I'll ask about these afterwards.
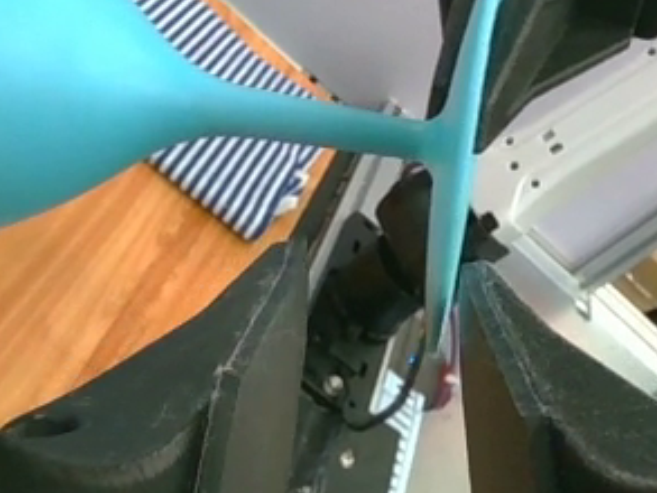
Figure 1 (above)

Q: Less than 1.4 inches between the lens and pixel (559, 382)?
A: Nope
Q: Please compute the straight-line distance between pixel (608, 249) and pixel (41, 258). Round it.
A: roughly 25 inches
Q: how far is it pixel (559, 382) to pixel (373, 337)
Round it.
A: Straight line: 23 inches.
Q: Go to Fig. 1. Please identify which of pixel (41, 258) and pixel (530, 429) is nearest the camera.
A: Pixel (530, 429) is closer to the camera.
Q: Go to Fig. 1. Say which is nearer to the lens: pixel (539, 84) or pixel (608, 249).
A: Pixel (539, 84) is in front.
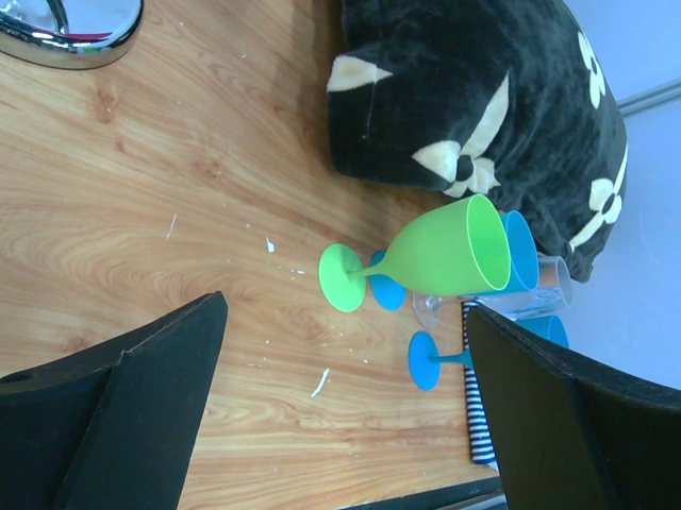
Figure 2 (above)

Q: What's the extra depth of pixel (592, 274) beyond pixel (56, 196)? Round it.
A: 22 inches behind.
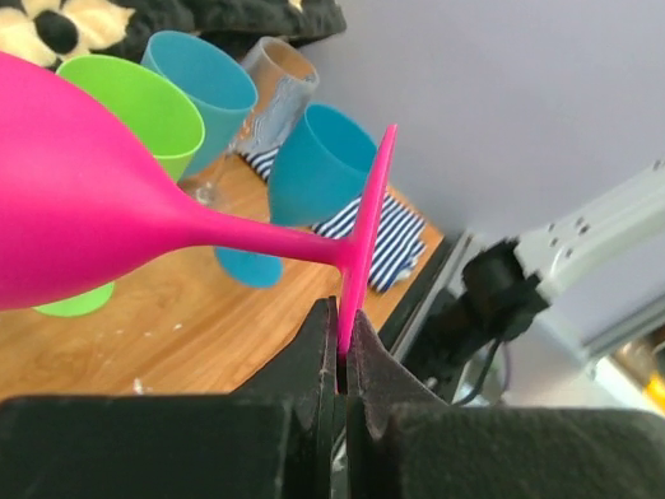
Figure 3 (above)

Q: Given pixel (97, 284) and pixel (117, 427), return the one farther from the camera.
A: Looks like pixel (97, 284).
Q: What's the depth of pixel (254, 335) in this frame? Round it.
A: Depth: 18 inches.
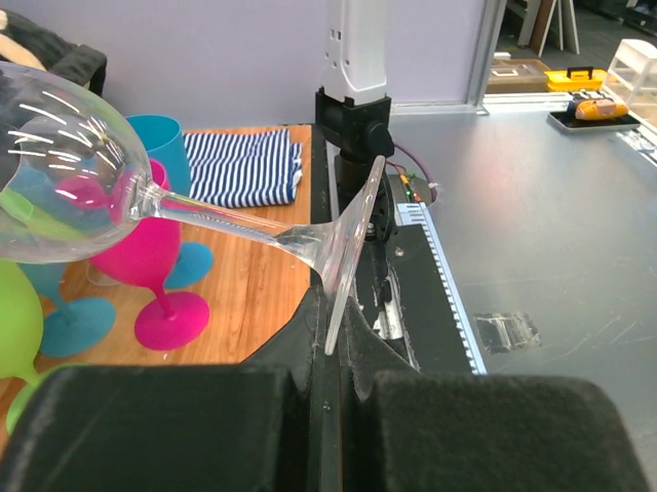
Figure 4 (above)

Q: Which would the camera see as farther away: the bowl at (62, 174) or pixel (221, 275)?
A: That would be pixel (221, 275).
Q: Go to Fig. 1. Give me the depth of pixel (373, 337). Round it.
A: 26 inches.
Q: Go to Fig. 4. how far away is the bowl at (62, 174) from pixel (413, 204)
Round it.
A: The distance is about 19 inches.
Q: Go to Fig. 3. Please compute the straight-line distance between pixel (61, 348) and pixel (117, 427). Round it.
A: Around 14 inches, point to point.
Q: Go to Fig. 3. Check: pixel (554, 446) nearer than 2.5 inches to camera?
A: Yep
